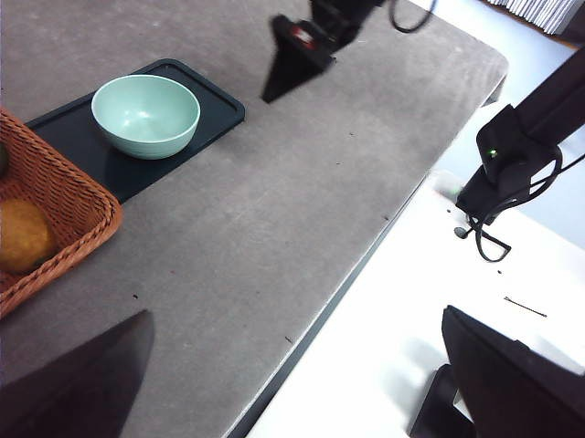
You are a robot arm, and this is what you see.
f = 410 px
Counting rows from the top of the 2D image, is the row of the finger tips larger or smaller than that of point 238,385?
Smaller.
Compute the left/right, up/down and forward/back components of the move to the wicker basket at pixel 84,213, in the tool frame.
Left: 21.5 centimeters, down: 6.9 centimeters, forward: 28.7 centimeters.
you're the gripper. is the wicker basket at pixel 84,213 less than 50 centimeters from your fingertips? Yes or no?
Yes.
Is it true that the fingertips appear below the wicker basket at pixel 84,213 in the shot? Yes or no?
Yes.
